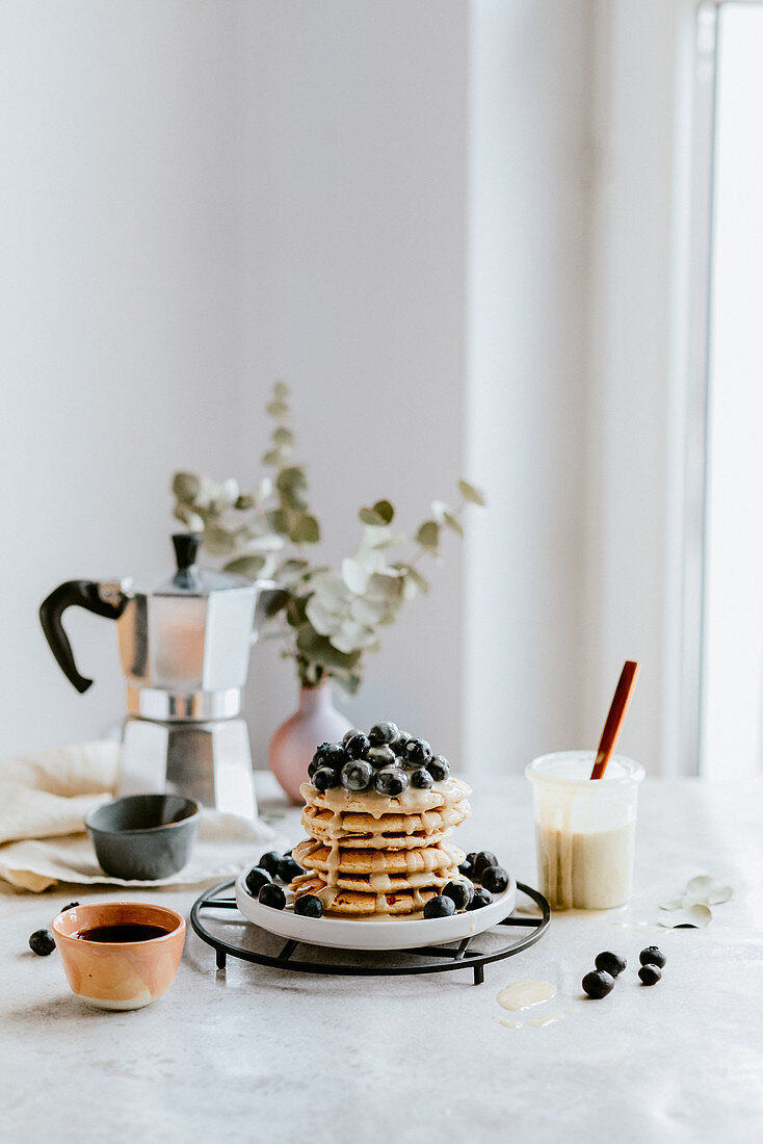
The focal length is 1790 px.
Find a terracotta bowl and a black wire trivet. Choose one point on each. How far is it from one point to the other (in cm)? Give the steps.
Terracotta bowl: pixel (119, 958), depth ≈ 93.0 cm
Black wire trivet: pixel (363, 958), depth ≈ 101.4 cm
Difference in the image plane ≈ 12.7 cm
Depth difference = 101.4 − 93.0 = 8.4 cm
Total distance = √(difference in the image plane² + depth difference²) = √(12.7² + 8.4²) = 15.2 cm
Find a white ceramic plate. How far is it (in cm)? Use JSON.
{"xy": [373, 927], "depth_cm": 97.6}
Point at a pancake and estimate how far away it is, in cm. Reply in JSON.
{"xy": [377, 859], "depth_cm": 100.6}
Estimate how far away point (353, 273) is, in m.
1.674
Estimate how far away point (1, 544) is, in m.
1.342
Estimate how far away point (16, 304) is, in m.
1.344
